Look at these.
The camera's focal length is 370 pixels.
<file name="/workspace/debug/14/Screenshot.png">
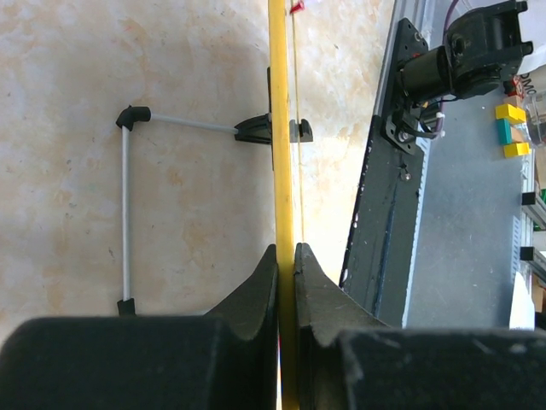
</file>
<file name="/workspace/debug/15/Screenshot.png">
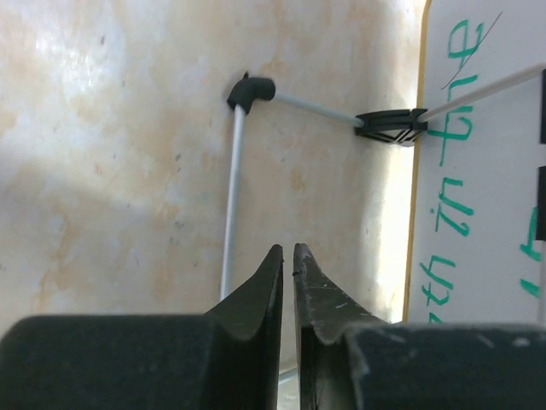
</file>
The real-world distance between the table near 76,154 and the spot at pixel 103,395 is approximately 12 cm.
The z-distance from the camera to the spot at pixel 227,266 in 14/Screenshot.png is 31 cm.
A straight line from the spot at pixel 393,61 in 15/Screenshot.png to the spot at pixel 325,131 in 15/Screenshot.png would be 9 cm long.
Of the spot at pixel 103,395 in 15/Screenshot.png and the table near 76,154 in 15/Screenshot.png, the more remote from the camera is the table near 76,154 in 15/Screenshot.png.
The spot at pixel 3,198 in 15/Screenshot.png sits 12 cm from the camera.
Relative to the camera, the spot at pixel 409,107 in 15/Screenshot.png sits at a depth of 28 cm.
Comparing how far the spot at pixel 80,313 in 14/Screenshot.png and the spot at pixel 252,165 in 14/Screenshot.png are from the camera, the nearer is the spot at pixel 80,313 in 14/Screenshot.png.
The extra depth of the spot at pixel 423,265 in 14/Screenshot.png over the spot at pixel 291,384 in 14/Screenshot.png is 40 cm.
